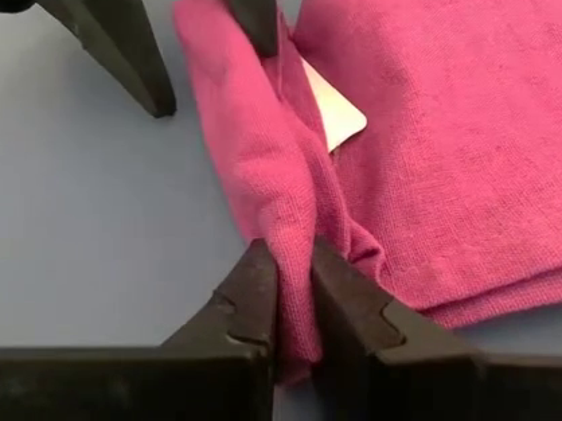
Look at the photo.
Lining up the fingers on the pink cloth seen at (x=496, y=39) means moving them seven centimetres right and five centimetres up.
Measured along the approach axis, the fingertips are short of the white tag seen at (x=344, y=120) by four centimetres.
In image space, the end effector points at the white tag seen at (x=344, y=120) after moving up.
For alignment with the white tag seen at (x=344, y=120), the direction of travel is right.
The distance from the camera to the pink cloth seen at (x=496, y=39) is fourteen centimetres.
